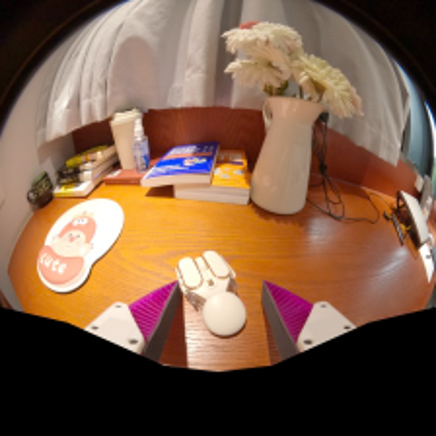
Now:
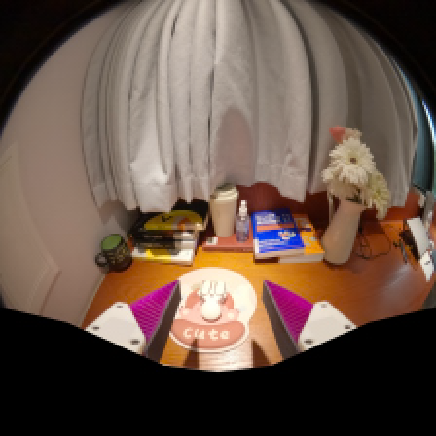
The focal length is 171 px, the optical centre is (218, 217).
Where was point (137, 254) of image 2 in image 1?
[57, 190]
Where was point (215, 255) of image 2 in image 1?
[113, 188]
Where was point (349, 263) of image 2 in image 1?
[302, 217]
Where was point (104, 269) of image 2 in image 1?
[33, 206]
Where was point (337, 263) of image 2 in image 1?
[278, 212]
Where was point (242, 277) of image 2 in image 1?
[121, 209]
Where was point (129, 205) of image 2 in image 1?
[47, 137]
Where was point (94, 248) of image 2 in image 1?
[27, 184]
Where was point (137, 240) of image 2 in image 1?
[59, 177]
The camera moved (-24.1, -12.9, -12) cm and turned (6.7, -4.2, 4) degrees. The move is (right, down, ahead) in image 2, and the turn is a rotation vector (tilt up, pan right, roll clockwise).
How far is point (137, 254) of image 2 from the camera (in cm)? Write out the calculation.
Match in image 1: (57, 190)
Lens distortion: too large to triangulate
Depth ≈ 51.4 cm
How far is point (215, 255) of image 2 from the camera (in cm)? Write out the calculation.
Match in image 1: (113, 188)
Lens distortion: too large to triangulate
Depth ≈ 52.2 cm
